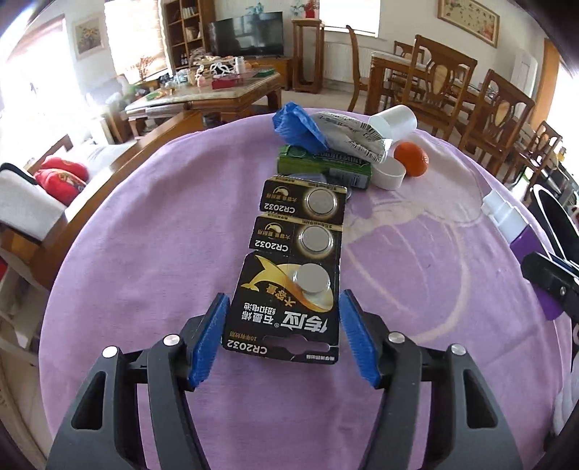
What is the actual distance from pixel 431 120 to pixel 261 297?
1.67 meters

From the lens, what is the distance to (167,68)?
2.52m

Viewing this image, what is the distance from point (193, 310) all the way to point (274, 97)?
210.7 centimetres

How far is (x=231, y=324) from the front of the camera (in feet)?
0.34

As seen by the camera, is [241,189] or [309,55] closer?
[241,189]

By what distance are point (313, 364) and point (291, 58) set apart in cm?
322.6

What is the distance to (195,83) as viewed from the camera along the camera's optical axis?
1489mm

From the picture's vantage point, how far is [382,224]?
0.16m

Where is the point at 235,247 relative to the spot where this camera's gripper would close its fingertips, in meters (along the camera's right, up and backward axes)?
(-0.034, 0.031, -0.020)

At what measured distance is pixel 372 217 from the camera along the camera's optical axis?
16.3 cm

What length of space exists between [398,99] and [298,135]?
1.64 meters

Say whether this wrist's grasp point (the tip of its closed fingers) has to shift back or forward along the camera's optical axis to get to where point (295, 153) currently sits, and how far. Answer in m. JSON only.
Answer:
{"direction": "forward", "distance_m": 0.042}

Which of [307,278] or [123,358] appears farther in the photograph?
[307,278]

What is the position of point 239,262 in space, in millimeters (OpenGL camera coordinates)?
(-30, -13, -143)

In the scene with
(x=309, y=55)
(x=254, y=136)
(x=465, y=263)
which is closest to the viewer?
(x=465, y=263)

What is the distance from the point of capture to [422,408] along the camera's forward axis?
7.9 centimetres

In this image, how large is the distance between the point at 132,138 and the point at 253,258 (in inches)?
105.73

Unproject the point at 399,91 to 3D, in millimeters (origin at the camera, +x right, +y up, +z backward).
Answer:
(950, 1248, -1364)

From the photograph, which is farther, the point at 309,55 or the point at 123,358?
the point at 309,55

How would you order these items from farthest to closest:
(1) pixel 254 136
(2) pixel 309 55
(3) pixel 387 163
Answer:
(2) pixel 309 55
(1) pixel 254 136
(3) pixel 387 163

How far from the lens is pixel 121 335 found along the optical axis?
0.353 ft

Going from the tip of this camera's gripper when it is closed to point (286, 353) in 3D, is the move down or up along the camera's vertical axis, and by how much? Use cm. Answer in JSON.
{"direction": "down", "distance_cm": 2.0}

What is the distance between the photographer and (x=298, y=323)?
106mm

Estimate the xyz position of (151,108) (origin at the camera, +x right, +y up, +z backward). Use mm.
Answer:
(-1131, 1130, -1387)

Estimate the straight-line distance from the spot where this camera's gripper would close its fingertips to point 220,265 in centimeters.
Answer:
4.7

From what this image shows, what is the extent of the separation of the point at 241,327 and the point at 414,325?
101 millimetres

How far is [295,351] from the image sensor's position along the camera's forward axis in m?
0.10
